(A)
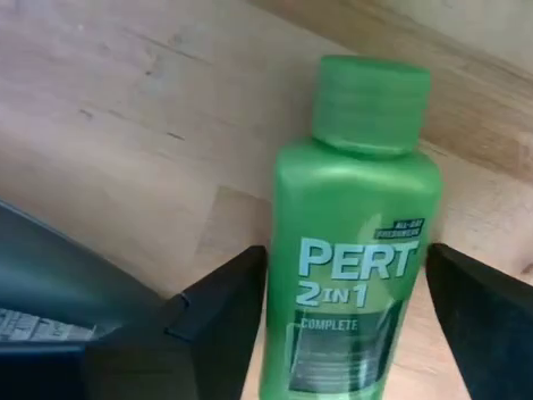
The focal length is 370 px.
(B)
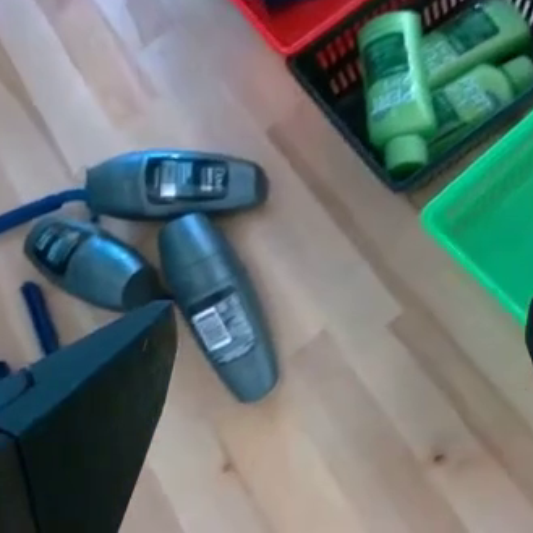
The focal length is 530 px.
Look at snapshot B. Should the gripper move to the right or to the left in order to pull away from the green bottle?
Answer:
left
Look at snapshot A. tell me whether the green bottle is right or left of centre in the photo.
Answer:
right
